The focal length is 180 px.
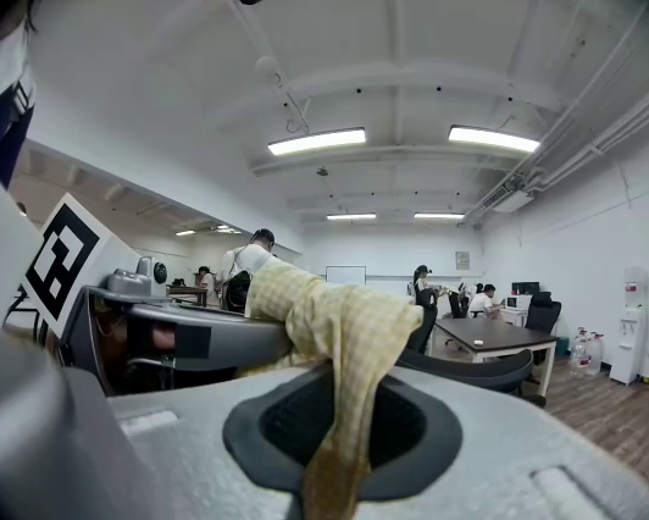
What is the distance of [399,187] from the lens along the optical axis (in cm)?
437.4

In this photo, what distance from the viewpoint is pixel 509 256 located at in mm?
3488

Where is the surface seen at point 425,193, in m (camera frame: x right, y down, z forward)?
(2.690, -1.848, 4.440)

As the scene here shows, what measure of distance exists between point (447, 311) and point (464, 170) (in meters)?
4.072

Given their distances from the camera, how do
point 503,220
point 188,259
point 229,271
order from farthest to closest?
point 188,259 > point 503,220 > point 229,271

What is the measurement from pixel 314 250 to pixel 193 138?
15.492 feet

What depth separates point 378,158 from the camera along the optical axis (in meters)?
3.296

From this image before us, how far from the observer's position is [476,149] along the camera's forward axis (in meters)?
2.486

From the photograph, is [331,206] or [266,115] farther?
[331,206]

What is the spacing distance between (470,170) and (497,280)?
10.619ft

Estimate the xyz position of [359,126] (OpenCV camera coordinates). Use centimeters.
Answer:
(55.7, -234.3, 281.0)

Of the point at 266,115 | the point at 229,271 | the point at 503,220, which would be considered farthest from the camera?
the point at 503,220

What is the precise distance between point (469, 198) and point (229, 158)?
5.987 meters

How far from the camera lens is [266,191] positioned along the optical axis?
4.563 meters

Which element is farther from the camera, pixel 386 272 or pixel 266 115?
pixel 386 272

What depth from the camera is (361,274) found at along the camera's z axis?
5.621 m

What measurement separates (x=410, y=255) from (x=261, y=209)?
459.3 centimetres

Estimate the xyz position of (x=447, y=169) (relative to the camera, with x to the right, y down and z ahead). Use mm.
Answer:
(2650, -2061, 3348)

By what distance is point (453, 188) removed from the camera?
394.8 centimetres

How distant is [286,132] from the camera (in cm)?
300.2

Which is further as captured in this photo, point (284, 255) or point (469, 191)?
point (284, 255)

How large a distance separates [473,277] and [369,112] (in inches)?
221.59

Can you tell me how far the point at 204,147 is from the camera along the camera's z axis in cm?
266.6
